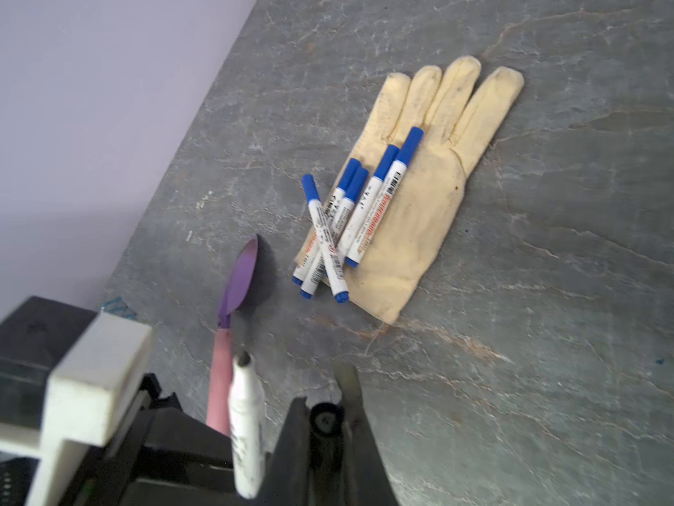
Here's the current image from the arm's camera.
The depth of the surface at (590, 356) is 9 in.
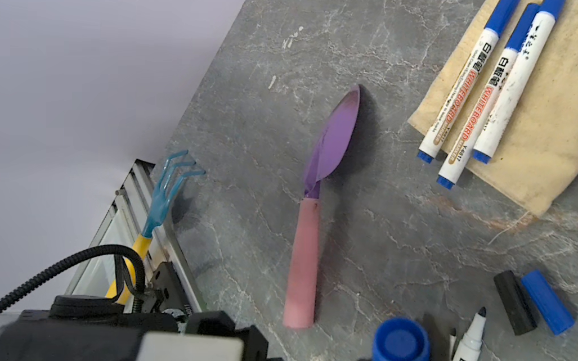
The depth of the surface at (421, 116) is 11 in.
